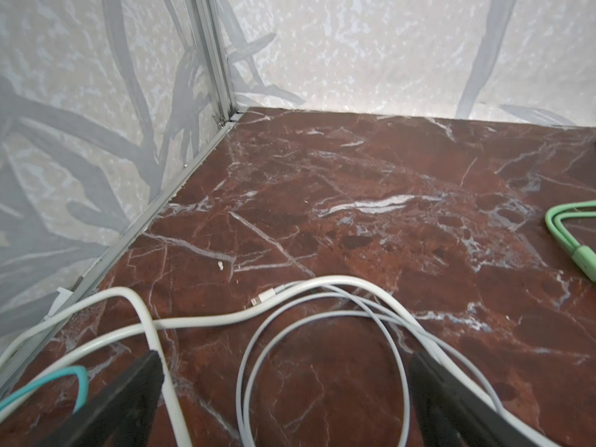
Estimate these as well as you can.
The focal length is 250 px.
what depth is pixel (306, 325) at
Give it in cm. 18.2 cm
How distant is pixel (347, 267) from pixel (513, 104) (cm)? 35.6 cm
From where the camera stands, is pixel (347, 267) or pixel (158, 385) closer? pixel (158, 385)
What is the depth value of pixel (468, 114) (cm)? 38.7 cm
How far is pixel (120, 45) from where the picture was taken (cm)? 27.8 cm
